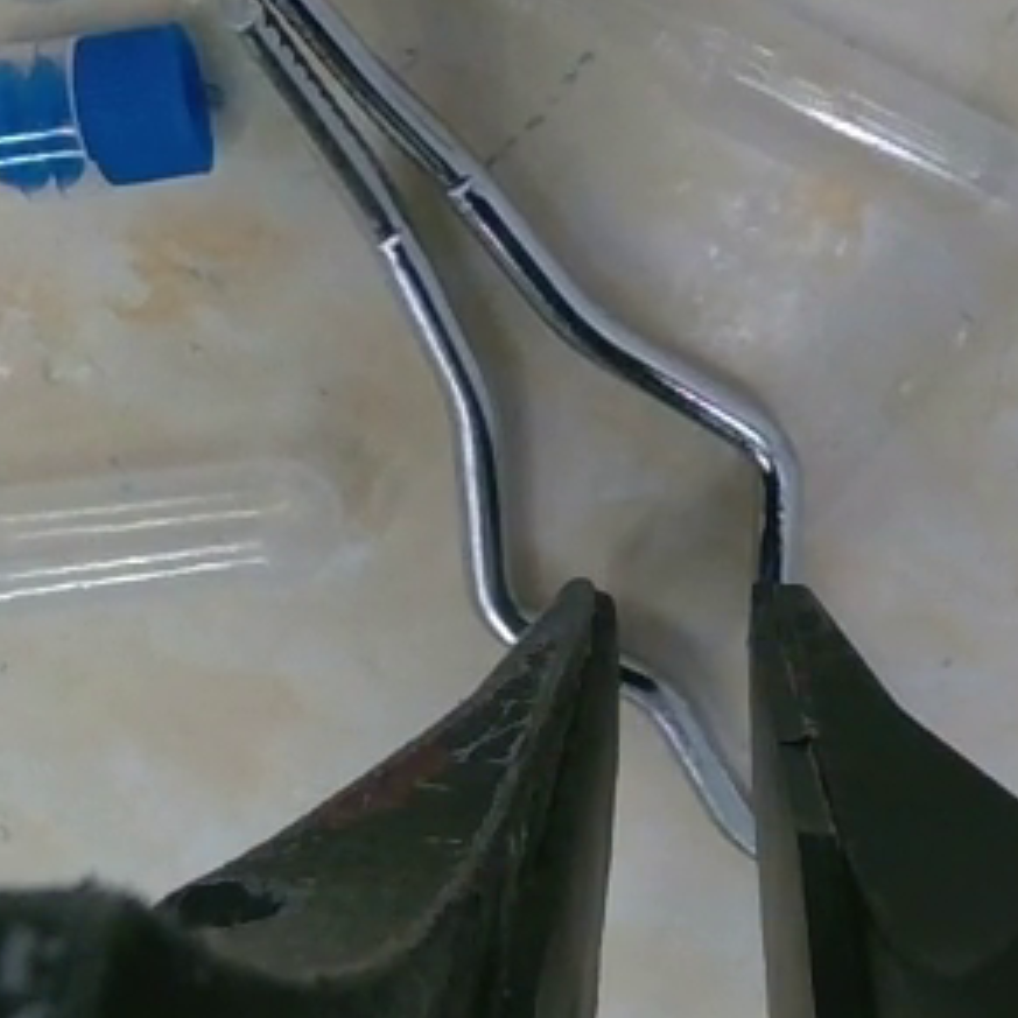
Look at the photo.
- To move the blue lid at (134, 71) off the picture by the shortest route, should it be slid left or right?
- left
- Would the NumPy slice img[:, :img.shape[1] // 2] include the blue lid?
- yes
